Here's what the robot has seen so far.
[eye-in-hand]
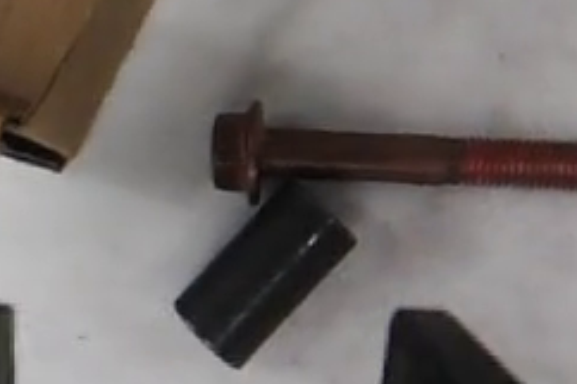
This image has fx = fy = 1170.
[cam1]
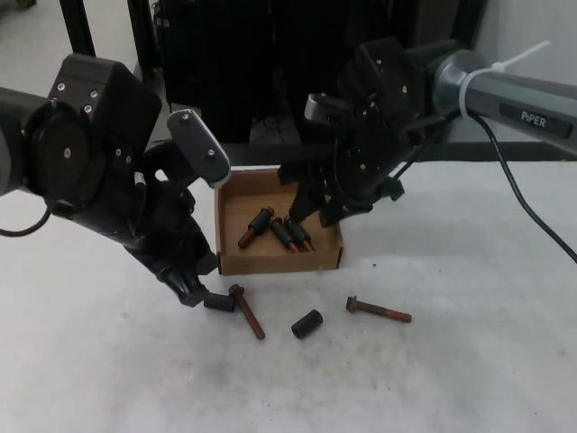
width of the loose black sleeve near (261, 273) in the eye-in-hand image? Around 1.7cm.
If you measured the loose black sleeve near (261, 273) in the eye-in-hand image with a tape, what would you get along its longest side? Around 3.4cm.
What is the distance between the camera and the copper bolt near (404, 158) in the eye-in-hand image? Around 22.6cm.
